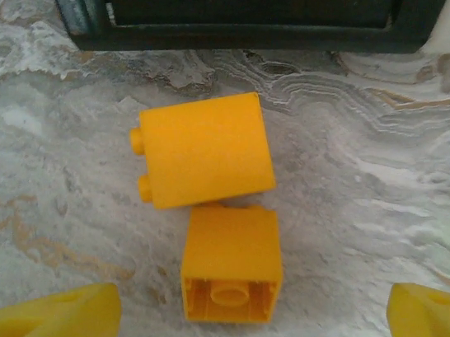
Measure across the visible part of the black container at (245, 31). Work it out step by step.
Actual size ≈ 11.8 cm
Edge pixels: (61, 17), (438, 17)
Size in the image = 438 - 61 = 377 px
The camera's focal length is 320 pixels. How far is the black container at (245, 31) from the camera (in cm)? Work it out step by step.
Depth = focal length * actual size / size in the image = 320 * 11.8 / 377 = 10.0 cm
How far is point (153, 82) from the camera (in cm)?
13.4
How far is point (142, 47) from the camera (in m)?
0.11
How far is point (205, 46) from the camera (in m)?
0.11
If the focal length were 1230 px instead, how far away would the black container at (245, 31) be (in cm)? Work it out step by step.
Depth = focal length * actual size / size in the image = 1230 * 11.8 / 377 = 38.5 cm
